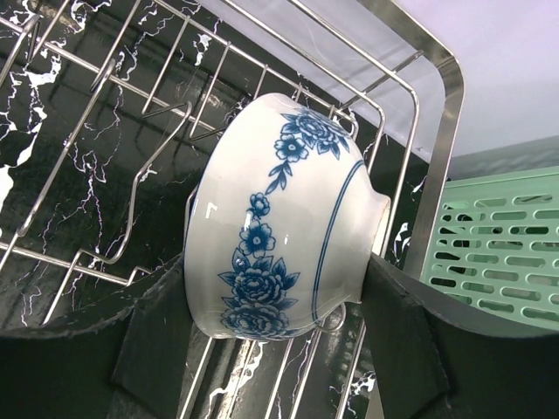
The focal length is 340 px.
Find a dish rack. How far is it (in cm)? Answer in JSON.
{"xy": [428, 47], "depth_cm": 20.3}
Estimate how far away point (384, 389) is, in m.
0.114
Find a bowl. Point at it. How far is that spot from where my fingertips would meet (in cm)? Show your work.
Where the fingertips would meet: at (278, 257), depth: about 14.9 cm
Bowl: at (288, 222), depth: about 11.1 cm
Forward = object depth - fingertip depth = 11.1 - 14.9 = -3.8 cm
Right of the fingertips: about 0.4 cm
Down from the fingertips: about -1.6 cm
Straight-line distance = sqrt(forward^2 + right^2 + down^2) = sqrt((-3.8)^2 + 0.4^2 + (-1.6)^2) = 4.1 cm
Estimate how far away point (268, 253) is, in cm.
11.0
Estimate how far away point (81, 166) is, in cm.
21.3
